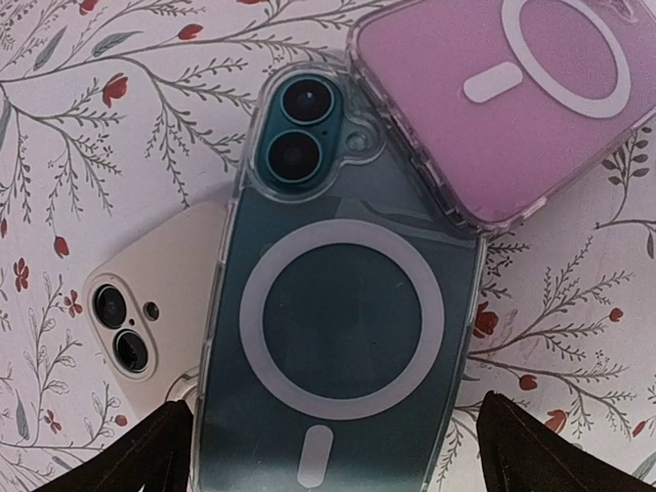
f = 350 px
With the gripper at the image centre, which of its sides is more likely to bump the cream phone at (149, 308), right or left? -> left
Which way must the camera pan, left or right, for the cream phone at (149, 308) to leave the frame without ever passing the middle? -> right
Which half of the picture would contain the pink-cased phone at (513, 92), left or right, after a flip that keeps the left and right edges where they are? -> right
